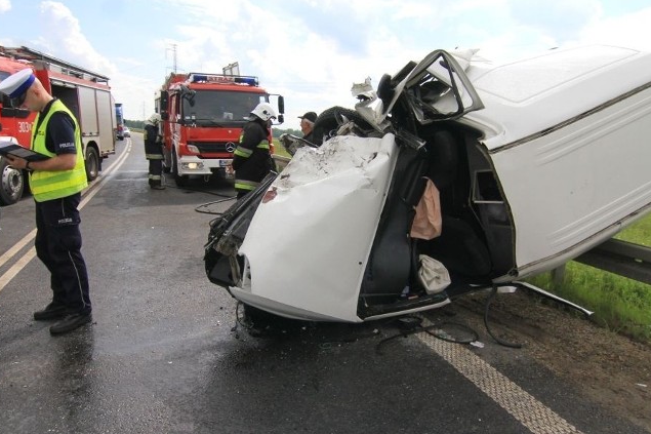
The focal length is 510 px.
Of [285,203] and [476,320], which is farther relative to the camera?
[476,320]

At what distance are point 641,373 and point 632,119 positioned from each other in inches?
65.7

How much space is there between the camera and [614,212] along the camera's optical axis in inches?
136

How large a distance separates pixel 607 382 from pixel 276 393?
2033 millimetres

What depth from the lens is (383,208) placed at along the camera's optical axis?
3.40 m

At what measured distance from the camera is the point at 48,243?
13.4ft

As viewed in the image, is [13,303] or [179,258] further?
[179,258]

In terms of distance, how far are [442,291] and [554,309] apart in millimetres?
1370

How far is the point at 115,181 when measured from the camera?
1407cm

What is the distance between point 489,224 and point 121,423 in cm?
272

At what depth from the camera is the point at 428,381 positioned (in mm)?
3182

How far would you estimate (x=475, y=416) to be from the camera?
9.26 feet

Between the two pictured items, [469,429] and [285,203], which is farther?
[285,203]

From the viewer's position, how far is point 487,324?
3.92 m

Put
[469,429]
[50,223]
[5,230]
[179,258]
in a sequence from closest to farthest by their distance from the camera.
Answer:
[469,429] → [50,223] → [179,258] → [5,230]

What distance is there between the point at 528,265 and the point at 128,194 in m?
10.0

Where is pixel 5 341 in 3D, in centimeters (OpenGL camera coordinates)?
(-237, -92, -379)

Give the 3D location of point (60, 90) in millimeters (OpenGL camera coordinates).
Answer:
(-6541, 3122, -12556)

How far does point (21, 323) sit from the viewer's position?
13.5 ft

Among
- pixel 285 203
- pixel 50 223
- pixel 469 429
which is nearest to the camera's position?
pixel 469 429

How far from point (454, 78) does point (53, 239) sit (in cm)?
333

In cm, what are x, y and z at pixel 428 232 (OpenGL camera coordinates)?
(73, -11, -361)

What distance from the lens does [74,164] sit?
4019mm
